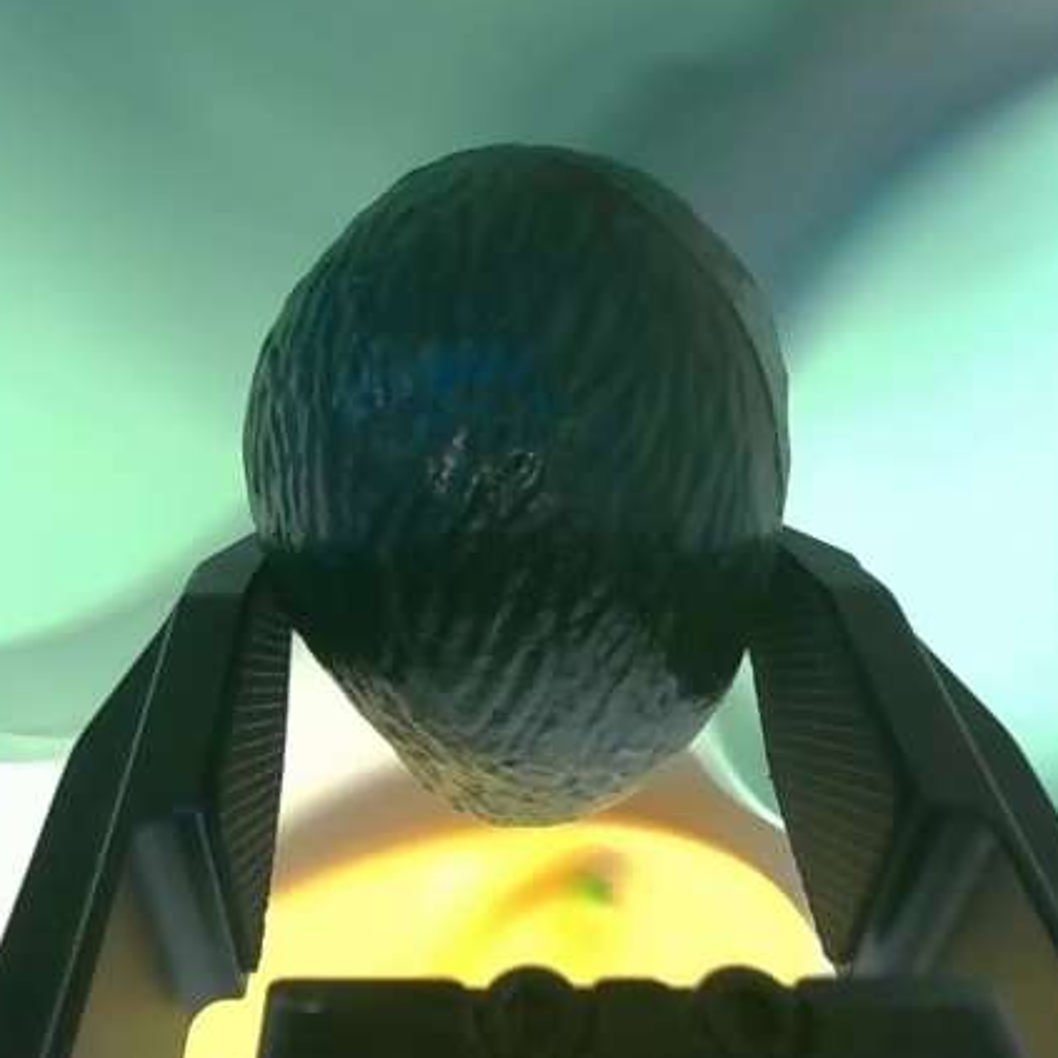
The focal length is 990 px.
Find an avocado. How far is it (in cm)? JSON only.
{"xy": [516, 453], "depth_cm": 8.7}
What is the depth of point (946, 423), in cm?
20.6
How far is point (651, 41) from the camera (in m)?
0.163
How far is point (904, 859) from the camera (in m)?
0.079
